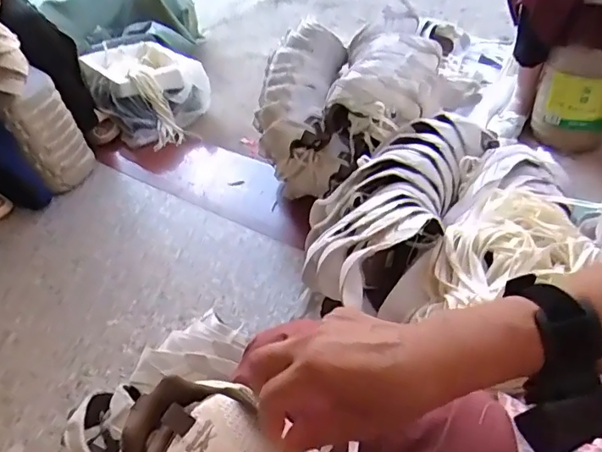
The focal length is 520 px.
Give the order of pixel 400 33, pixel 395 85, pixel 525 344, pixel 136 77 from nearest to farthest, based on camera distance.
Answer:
pixel 525 344
pixel 395 85
pixel 400 33
pixel 136 77

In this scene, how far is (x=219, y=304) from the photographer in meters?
1.091

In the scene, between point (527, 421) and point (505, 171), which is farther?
point (505, 171)

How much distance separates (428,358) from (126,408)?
631mm

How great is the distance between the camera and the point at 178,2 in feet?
6.661

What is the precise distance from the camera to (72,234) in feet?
4.469

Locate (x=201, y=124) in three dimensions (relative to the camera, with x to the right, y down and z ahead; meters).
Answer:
(-0.319, -0.323, 1.663)

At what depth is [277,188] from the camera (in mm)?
1284

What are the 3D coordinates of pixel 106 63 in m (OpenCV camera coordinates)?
(-0.633, -0.527, 1.694)

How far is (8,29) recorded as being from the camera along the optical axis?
4.026ft

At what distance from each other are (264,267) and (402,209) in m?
0.427

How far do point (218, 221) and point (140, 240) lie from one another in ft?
0.685

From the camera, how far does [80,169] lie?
4.745 feet

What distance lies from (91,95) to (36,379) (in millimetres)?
967

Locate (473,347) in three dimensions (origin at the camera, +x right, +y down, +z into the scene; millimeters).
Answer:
(102, 72, 308)

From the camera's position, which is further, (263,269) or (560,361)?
(263,269)

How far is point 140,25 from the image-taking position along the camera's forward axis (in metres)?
1.906

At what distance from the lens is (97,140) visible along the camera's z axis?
158.5cm

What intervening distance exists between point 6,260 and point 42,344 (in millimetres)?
379

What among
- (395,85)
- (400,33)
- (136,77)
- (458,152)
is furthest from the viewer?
(136,77)

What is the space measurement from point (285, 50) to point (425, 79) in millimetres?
321

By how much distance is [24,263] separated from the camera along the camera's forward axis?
4.279 ft

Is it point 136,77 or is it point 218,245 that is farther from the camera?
point 136,77
